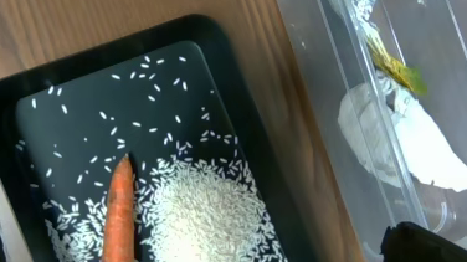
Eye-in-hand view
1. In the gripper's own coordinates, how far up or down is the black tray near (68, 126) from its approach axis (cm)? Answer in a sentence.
It's 7.9 centimeters down in the gripper's frame.
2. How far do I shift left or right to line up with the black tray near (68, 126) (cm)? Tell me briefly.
Roughly 9.3 centimeters left.
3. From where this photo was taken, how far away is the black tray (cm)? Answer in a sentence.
It's 30.8 centimeters away.
